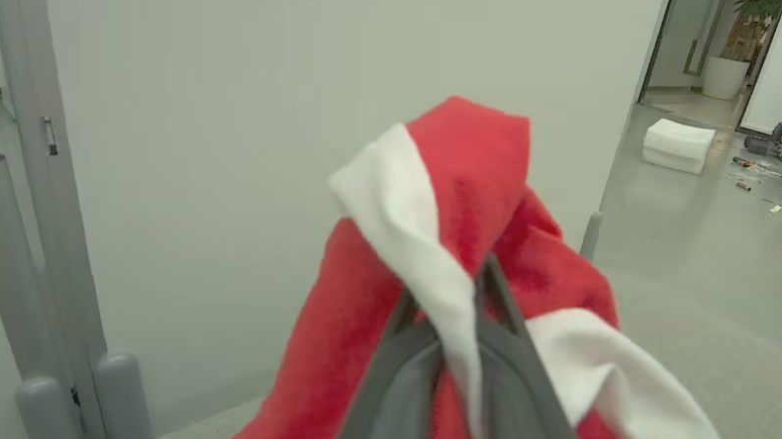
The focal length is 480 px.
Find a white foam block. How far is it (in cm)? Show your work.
Pixel: (678, 145)
Edges: (643, 138), (707, 152)
Size in pixels = √((707 − 643)² + (152 − 138)²) = 66 px
Physical size ≈ 30.2 cm
Depth = focal length × physical size / size in pixels = 480 × 30.2 / 66 = 219.6 cm
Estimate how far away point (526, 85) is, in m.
0.76
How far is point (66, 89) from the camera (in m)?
0.39
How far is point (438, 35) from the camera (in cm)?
60.8
